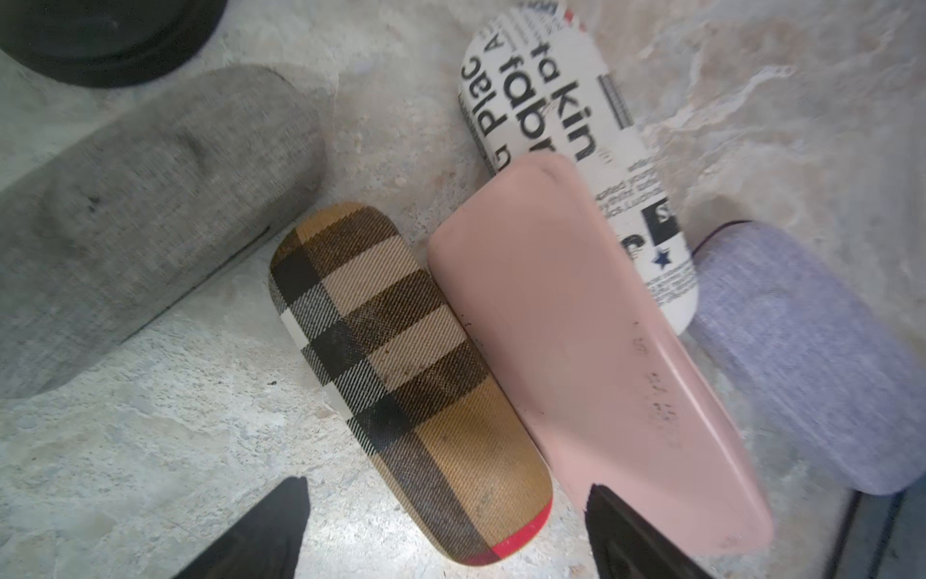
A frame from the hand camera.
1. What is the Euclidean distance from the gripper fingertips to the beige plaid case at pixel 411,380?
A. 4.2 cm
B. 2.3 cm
A.
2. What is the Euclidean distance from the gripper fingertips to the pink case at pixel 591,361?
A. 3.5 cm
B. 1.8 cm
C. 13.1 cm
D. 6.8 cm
D.
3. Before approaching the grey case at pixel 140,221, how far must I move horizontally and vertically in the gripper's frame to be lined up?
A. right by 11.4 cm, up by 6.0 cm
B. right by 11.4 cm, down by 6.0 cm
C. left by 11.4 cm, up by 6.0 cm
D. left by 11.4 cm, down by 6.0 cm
C.
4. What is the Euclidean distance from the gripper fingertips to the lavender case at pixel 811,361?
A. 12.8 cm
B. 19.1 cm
B.
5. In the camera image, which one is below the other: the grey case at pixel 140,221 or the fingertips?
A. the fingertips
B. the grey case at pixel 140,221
A.
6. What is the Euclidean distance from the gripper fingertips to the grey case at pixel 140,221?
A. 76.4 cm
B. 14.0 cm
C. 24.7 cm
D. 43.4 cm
B.
